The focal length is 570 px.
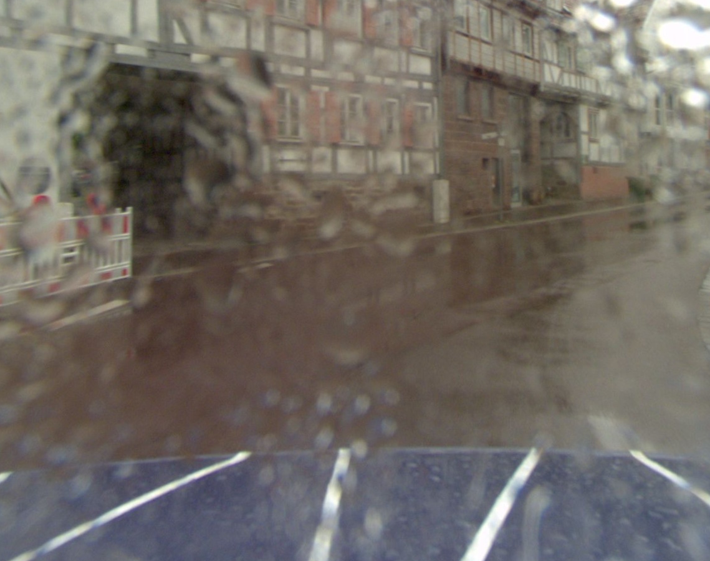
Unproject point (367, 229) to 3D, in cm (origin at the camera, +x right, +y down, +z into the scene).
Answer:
(31, -133, 1411)

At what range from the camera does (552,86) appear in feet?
70.1

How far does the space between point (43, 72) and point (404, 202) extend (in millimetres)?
9240

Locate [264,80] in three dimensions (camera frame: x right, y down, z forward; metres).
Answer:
(-1.99, -4.37, 11.83)

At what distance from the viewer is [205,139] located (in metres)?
13.0

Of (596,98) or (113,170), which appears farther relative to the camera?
(596,98)

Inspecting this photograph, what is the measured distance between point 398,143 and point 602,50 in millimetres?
15025

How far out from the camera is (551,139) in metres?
24.6

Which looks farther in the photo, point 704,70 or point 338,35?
point 704,70

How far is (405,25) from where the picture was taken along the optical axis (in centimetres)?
1440

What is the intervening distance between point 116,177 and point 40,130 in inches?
346

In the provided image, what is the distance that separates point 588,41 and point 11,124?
2245 cm

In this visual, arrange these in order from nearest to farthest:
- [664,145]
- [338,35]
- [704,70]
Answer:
[338,35] < [664,145] < [704,70]

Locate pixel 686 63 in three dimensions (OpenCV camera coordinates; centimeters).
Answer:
(2161, -1409, 3520)

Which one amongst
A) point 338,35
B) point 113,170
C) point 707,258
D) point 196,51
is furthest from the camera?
point 113,170

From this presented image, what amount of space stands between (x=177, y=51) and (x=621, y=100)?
2260cm

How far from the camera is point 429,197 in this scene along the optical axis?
52.5 feet

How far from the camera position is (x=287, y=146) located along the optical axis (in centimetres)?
1239

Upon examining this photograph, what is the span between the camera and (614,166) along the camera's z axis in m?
25.9

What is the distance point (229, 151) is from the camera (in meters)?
12.3

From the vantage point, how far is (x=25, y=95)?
8755mm

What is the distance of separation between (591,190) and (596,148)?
209 centimetres
